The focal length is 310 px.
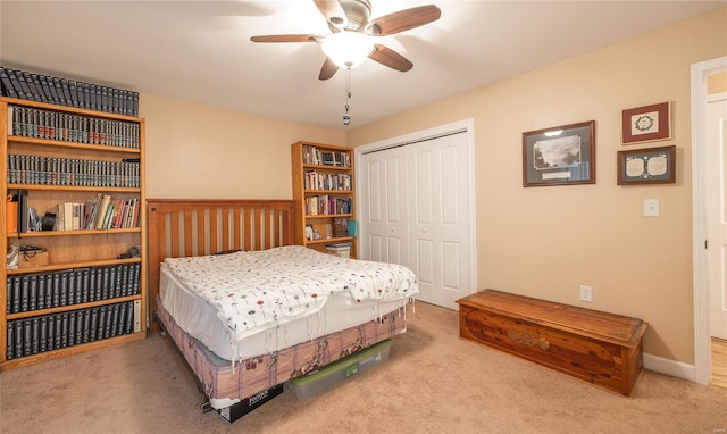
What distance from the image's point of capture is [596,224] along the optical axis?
7.75ft

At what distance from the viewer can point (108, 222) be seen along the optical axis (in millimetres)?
2703

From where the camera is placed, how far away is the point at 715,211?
2.61m

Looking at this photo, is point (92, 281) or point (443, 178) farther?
point (443, 178)

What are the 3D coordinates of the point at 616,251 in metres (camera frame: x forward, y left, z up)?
(2.28, -1.86, -0.26)

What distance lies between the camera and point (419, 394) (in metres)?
1.88

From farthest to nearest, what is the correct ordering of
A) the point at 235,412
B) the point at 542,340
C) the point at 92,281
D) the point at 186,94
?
the point at 186,94 → the point at 92,281 → the point at 542,340 → the point at 235,412

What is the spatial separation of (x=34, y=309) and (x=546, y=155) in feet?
13.9

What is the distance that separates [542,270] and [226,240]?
10.5 feet

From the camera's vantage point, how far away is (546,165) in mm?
2617

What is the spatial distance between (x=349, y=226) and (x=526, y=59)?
285 centimetres

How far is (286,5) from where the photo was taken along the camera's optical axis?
69.4 inches

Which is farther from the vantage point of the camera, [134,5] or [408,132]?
[408,132]

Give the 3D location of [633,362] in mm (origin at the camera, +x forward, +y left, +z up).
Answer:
(1870, -1633, -884)

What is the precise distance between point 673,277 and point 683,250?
192 millimetres

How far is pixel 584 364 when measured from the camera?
6.52 feet

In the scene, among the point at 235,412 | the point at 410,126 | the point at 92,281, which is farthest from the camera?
the point at 410,126

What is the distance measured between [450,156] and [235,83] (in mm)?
2262

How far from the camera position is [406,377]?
6.79ft

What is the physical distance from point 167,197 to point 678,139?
423cm

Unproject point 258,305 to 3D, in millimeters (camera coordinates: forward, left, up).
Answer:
(1612, 548, -460)

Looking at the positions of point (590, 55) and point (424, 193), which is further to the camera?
point (424, 193)

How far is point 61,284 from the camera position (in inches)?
96.2
